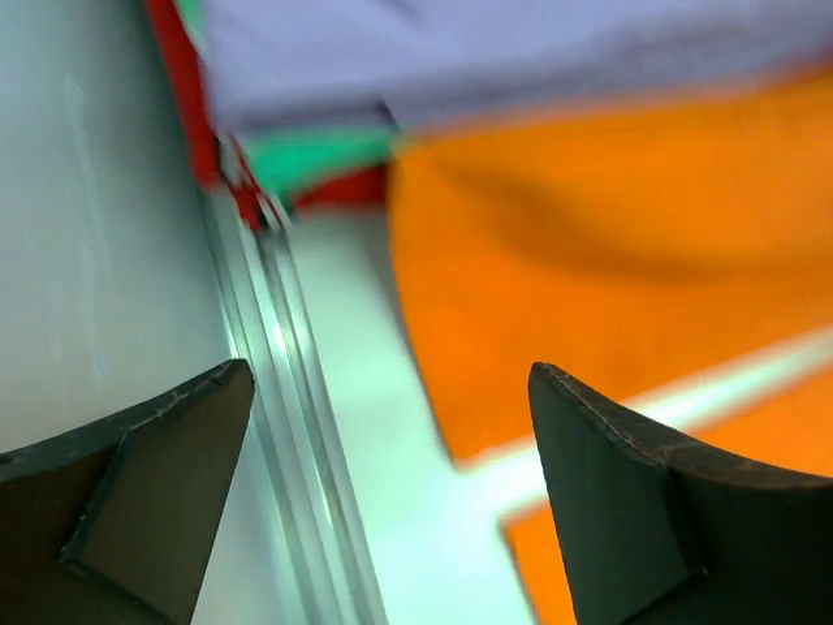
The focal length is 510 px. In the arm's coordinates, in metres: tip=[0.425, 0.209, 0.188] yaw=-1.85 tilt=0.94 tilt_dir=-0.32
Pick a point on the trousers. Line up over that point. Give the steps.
Trousers: at (612, 235)
Spot straight below the gripper: (386, 360)
Offset right in the image ≈ 0.135 m
Offset up in the image ≈ 0.075 m
Image right, in the arm's axes = (cos(yaw), sin(yaw)) = (cos(-1.85), sin(-1.85)) = (-0.276, -0.961)
Image up, in the arm's axes = (-sin(yaw), cos(yaw)) = (0.961, -0.276)
Move = offset right × image right + offset up × image up = 0.135 × (-0.276, -0.961) + 0.075 × (0.961, -0.276) = (0.035, -0.150) m
Goal = tip + move = (0.425, 0.209) + (0.035, -0.150) = (0.460, 0.059) m
Distance to move = √(0.035² + (-0.150)²) = 0.154 m
Already lined up (within 0.02 m)? 0.154 ≥ 0.02, so no
